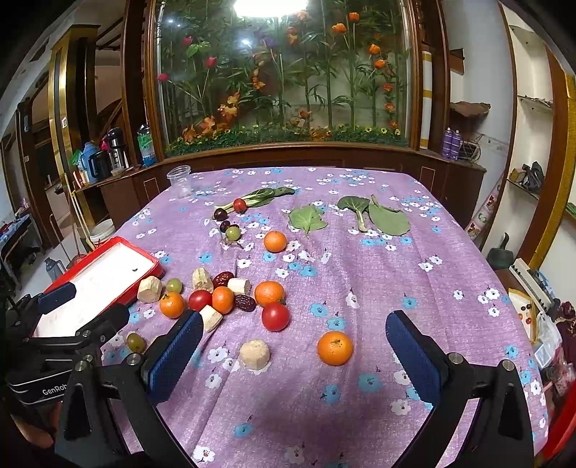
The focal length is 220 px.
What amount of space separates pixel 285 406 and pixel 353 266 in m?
0.22

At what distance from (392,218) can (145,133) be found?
1.63 metres

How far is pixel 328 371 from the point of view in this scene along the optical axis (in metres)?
0.20

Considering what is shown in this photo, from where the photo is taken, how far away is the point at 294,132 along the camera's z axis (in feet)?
4.25

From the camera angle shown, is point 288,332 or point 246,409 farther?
point 288,332

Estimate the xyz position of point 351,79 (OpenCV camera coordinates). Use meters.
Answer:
(0.372, -1.087, 1.093)

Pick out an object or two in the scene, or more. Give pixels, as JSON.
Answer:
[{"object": "clear plastic cup", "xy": [179, 180]}]

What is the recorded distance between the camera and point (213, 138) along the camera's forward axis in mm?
1284

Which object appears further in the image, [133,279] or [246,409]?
[133,279]

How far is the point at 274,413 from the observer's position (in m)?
0.16

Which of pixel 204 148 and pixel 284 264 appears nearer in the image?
pixel 284 264

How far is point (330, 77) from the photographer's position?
1089mm

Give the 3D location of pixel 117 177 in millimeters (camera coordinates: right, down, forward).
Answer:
(-1300, -520, 1182)

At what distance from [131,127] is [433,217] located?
6.107ft

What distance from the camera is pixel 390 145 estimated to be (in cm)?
126.6

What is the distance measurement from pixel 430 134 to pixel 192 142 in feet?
5.68

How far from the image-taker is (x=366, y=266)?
0.33 m

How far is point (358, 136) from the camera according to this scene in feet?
4.21
